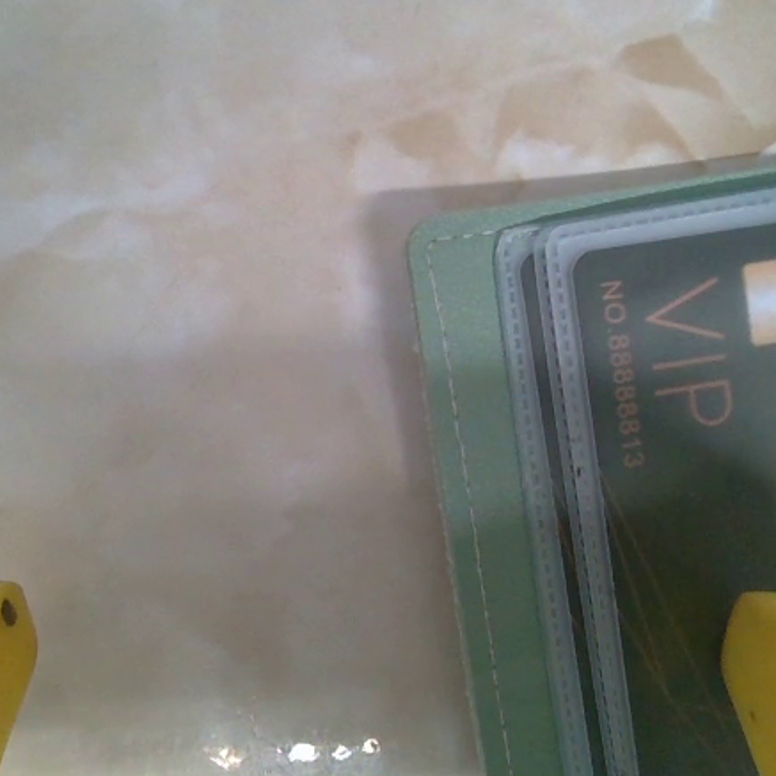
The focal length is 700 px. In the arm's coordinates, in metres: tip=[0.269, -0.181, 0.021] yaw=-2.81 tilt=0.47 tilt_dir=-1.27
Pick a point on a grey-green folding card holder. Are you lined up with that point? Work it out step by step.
Grey-green folding card holder: pixel (517, 682)
Where the gripper would land: (378, 598)
Error right in the picture ≈ 0.019 m
Error up in the picture ≈ -0.009 m
Picture right, in the arm's axes = (cos(yaw), sin(yaw)) = (cos(-2.81), sin(-2.81)) = (-0.946, -0.326)
Picture up, in the arm's axes = (-sin(yaw), cos(yaw)) = (0.326, -0.946)
Move = error right × picture right + error up × picture up = 0.019 × (-0.946, -0.326) + (-0.009) × (0.326, -0.946) = (-0.021, 0.002) m
Goal = tip + move = (0.269, -0.181) + (-0.021, 0.002) = (0.248, -0.179) m
Length of the move = √((-0.021)² + 0.002²) = 0.021 m
Lined up (within 0.02 m)? 0.021 ≥ 0.02, so no
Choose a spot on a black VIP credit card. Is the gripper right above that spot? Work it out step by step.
Black VIP credit card: pixel (766, 363)
Where the gripper would land: (378, 598)
Error right in the picture ≈ 0.051 m
Error up in the picture ≈ 0.035 m
Picture right, in the arm's axes = (cos(yaw), sin(yaw)) = (cos(-2.81), sin(-2.81)) = (-0.946, -0.326)
Picture up, in the arm's axes = (-sin(yaw), cos(yaw)) = (0.326, -0.946)
Move = error right × picture right + error up × picture up = 0.051 × (-0.946, -0.326) + 0.035 × (0.326, -0.946) = (-0.037, -0.050) m
Goal = tip + move = (0.269, -0.181) + (-0.037, -0.050) = (0.232, -0.231) m
Length of the move = √((-0.037)² + (-0.050)²) = 0.062 m
Lined up (within 0.02 m)? 0.062 ≥ 0.02, so no
